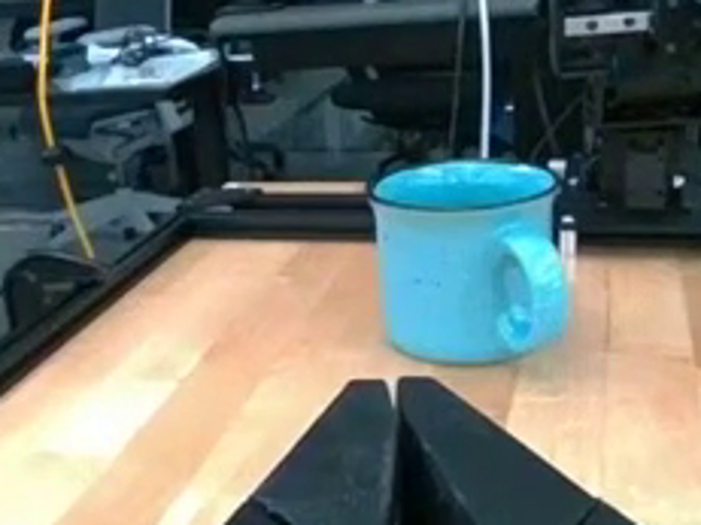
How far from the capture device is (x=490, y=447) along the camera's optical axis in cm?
8.9

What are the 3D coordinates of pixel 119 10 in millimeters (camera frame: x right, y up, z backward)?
(-743, 807, -3102)

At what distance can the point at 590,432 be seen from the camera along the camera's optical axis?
490 millimetres

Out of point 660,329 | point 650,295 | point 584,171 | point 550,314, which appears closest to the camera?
point 550,314

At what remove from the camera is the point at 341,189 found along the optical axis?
0.873 m

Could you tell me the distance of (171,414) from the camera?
52.6cm

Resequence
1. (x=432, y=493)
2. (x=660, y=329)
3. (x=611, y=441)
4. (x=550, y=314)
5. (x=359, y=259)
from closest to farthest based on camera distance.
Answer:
(x=432, y=493), (x=611, y=441), (x=550, y=314), (x=660, y=329), (x=359, y=259)

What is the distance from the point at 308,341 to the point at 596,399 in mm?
178

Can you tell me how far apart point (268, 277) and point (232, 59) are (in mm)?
561

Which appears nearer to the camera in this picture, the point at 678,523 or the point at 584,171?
the point at 678,523

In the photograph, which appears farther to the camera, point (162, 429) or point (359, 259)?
point (359, 259)

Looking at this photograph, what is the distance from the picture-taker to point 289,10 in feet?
3.707

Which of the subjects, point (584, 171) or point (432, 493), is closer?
point (432, 493)

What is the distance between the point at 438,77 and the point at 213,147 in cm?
123.0

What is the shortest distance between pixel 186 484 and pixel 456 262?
184 millimetres

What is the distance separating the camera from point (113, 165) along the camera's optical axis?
321.9cm

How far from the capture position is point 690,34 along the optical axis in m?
0.541

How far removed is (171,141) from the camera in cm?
288.5

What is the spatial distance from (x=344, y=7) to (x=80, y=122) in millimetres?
1411

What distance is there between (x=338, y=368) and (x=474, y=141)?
582 mm

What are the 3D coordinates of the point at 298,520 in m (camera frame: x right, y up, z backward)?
(-0.004, -0.019, -0.073)

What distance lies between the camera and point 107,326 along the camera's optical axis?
0.647 meters

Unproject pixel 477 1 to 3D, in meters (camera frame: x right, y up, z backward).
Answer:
(0.132, 0.275, -1.046)
